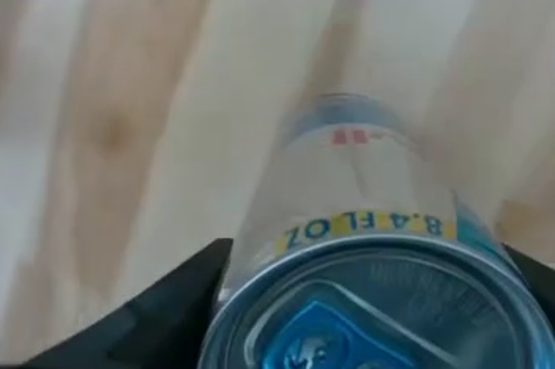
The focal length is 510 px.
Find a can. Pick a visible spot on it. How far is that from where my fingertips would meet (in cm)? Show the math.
Where the fingertips would meet: pixel (357, 263), depth ≈ 11.0 cm
Can: pixel (380, 349), depth ≈ 7.0 cm
Forward = object depth - fingertip depth = 7.0 - 11.0 = -4.0 cm
Right of the fingertips ≈ 0.0 cm
Down from the fingertips ≈ 0.5 cm
Straight-line distance = sqrt(forward^2 + right^2 + down^2) = sqrt((-4.0)^2 + 0.0^2 + 0.5^2) = 4.0 cm
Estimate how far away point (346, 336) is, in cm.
7.0
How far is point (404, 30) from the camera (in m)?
0.187
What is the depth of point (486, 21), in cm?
18.6
